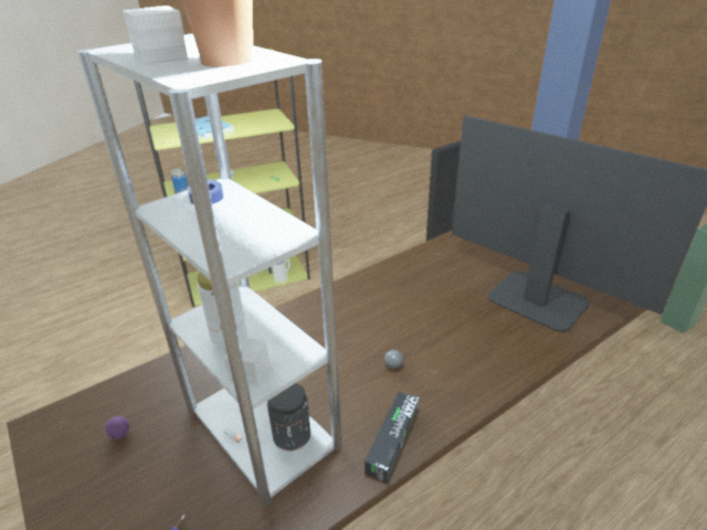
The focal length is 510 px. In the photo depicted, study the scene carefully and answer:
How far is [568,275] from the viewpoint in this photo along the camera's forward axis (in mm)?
1236

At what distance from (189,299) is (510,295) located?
1.697 m

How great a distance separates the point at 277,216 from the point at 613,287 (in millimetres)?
833

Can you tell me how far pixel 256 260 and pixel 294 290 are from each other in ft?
6.227

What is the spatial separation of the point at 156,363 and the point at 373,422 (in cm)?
52.8

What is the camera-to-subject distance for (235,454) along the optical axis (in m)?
0.956

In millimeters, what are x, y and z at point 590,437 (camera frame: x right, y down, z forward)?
(838, 612, 1792)

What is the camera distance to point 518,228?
1.272 m

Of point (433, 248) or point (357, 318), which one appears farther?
point (433, 248)

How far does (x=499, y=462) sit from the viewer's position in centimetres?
172.1

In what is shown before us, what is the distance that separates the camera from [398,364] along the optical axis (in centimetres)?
112.0

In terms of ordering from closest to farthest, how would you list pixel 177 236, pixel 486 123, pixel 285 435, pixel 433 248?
pixel 177 236 < pixel 285 435 < pixel 486 123 < pixel 433 248

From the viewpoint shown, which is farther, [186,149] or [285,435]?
[285,435]

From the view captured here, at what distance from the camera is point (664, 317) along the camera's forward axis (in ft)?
7.433

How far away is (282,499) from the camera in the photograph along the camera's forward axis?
0.890 metres

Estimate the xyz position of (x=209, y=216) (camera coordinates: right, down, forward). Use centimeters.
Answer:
(-16.0, -5.3, 56.3)

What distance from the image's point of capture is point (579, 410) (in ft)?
6.212
